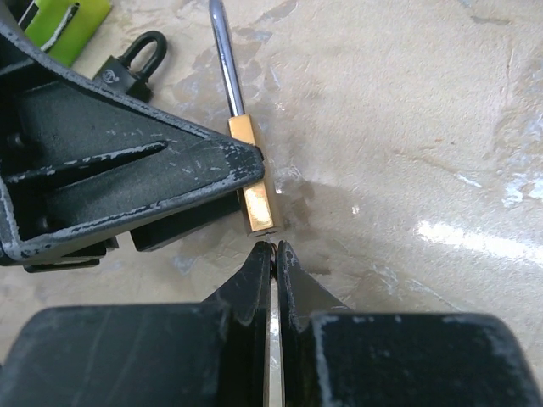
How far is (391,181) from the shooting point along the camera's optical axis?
173 mm

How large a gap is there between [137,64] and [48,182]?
9.06 inches

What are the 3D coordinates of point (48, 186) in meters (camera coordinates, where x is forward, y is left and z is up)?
(0.108, 0.075, 0.007)

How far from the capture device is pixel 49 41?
1.030ft

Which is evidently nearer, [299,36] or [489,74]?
[489,74]

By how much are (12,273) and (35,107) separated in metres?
0.28

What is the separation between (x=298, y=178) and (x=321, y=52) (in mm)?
83

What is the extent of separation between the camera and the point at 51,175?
0.10m

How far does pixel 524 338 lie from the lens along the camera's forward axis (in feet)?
0.44

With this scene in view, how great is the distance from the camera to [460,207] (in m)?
0.16

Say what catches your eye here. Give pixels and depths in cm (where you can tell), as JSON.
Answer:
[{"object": "key", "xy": [261, 203], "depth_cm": 12.4}, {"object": "small black padlock", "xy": [136, 64]}]

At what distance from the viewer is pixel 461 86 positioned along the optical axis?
167 mm

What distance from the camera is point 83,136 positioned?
0.377 ft

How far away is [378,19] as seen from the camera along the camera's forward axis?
196mm

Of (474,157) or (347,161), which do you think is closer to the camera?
(474,157)

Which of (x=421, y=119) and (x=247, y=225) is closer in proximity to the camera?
(x=247, y=225)

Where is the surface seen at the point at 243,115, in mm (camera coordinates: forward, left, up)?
(127, 13, 35)

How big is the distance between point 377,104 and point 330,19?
72 mm
